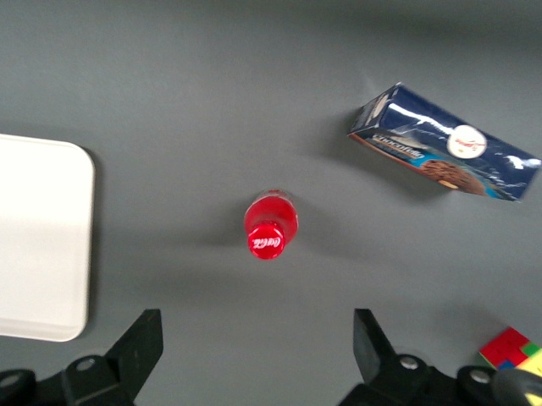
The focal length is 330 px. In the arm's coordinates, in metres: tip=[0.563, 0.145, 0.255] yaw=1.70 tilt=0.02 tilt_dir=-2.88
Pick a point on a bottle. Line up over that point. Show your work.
Bottle: at (272, 224)
Where the gripper would land: (263, 261)
Error right in the picture ≈ 0.008 m
Error up in the picture ≈ 0.027 m
Picture right, in the arm's axes = (cos(yaw), sin(yaw)) = (cos(1.70), sin(1.70)) = (-0.129, 0.992)
Picture up, in the arm's axes = (-sin(yaw), cos(yaw)) = (-0.992, -0.129)
Move = error right × picture right + error up × picture up = 0.008 × (-0.129, 0.992) + 0.027 × (-0.992, -0.129) = (-0.028, 0.004) m
Goal = tip + move = (0.563, 0.145) + (-0.028, 0.004) = (0.535, 0.149) m
Distance to move = √((-0.028)² + 0.004²) = 0.028 m
Lined up already (within 0.02 m)? 0.028 ≥ 0.02, so no
